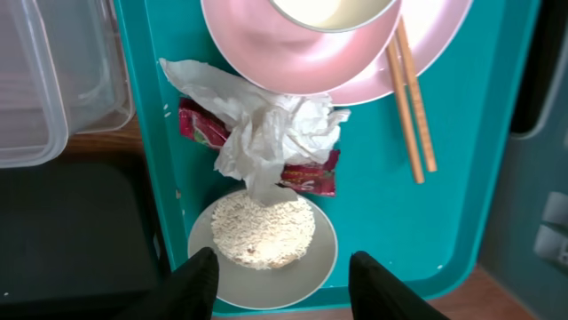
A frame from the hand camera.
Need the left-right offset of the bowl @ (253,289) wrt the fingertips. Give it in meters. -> Left 0.029 m.
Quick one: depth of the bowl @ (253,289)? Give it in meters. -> ~0.263 m.
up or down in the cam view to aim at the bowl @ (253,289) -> Down.
